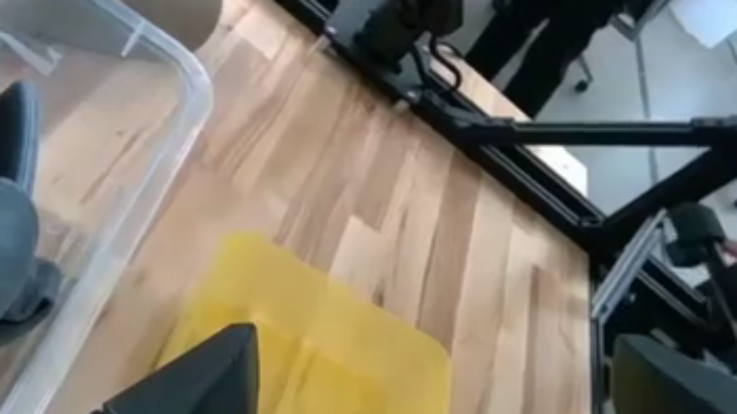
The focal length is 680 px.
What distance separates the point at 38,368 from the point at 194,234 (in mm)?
265

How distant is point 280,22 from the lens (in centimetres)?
72.4

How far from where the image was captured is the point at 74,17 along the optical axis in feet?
1.22

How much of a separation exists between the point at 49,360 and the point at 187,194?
0.28 meters

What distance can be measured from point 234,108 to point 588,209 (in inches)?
19.15

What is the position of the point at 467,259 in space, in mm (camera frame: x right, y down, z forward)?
(102, 55, 694)

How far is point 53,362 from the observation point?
245 millimetres

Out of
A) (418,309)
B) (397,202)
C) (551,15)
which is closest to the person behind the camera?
(418,309)

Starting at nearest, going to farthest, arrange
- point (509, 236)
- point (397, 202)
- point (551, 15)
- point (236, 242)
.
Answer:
point (236, 242), point (397, 202), point (509, 236), point (551, 15)

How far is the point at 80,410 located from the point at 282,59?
0.41 meters

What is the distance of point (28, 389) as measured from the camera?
235 millimetres

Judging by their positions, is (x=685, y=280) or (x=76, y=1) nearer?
(x=76, y=1)

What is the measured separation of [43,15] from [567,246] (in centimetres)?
64.6

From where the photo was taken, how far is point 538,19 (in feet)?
7.35

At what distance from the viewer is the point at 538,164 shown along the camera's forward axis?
2.832 feet

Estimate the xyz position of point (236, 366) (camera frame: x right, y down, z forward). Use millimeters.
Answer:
(-17, 21, 89)

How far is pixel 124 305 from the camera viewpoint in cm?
44.0

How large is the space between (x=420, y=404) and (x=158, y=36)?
0.31m

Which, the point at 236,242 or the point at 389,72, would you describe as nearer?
the point at 236,242

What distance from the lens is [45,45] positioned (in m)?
0.39

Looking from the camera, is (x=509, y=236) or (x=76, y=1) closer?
(x=76, y=1)

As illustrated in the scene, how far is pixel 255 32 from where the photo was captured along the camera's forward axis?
0.69 meters

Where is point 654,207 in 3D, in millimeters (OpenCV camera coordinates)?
(344, 0, 802)
